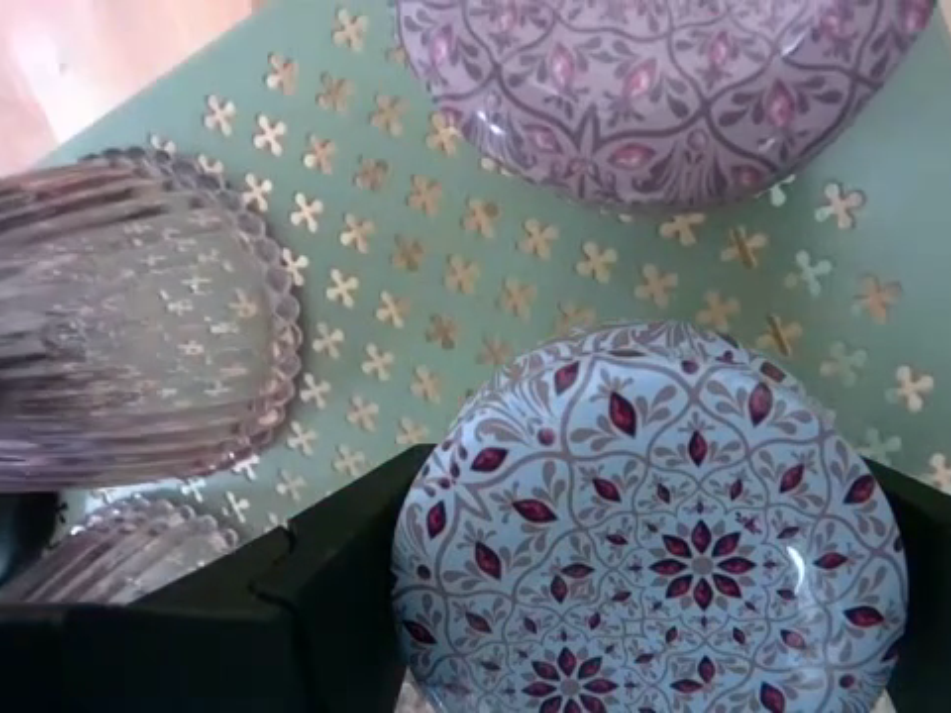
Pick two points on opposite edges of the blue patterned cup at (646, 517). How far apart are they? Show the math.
Real span: about 5.7 cm
Edge pixels: (399, 517), (894, 517)
Apparent span = 894 - 399 = 495 px
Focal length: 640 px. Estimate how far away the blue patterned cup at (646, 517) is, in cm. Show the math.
Distance = focal length * real span / apparent span = 640 * 5.7 / 495 = 7.4 cm
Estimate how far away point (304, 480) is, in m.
0.114
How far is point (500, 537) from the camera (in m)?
0.074
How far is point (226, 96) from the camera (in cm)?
10.2
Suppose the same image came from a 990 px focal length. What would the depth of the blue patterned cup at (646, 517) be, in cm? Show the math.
Distance = focal length * real span / apparent span = 990 * 5.7 / 495 = 11.4 cm
